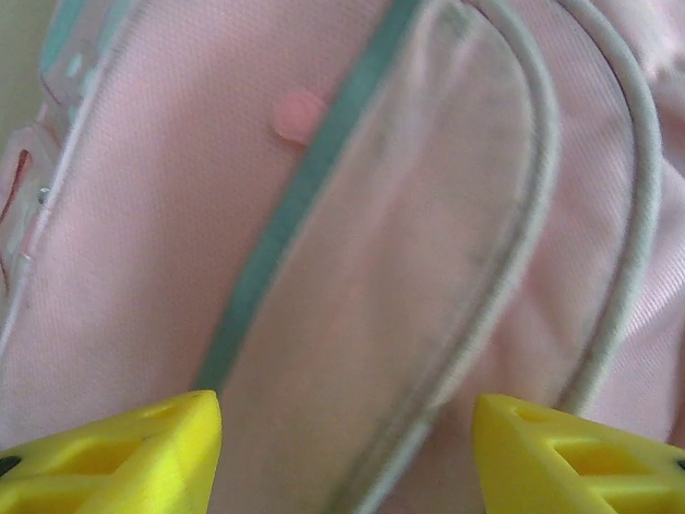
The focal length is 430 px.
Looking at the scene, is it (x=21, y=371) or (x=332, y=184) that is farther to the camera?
(x=21, y=371)

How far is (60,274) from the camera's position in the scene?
151 millimetres

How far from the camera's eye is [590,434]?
7.3 centimetres

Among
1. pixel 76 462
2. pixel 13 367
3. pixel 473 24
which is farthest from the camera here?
pixel 13 367

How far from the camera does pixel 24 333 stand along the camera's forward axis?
0.506 feet

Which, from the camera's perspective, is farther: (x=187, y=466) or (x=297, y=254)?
(x=297, y=254)

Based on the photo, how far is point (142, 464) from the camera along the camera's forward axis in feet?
0.207

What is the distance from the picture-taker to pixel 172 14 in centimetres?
12.7

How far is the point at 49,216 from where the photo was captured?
15.3cm

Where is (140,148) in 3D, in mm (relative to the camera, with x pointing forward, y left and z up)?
(139, 66, 35)

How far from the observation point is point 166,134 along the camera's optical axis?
0.135 meters

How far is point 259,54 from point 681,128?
0.110 metres

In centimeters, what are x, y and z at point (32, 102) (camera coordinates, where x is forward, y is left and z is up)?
(34.3, 25.1, 12.5)

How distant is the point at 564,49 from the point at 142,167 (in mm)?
125

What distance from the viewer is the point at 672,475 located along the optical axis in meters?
0.062

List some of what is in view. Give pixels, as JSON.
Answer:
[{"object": "bag", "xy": [352, 246]}]

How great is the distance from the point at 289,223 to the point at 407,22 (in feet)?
0.194

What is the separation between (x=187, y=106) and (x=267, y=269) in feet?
0.186
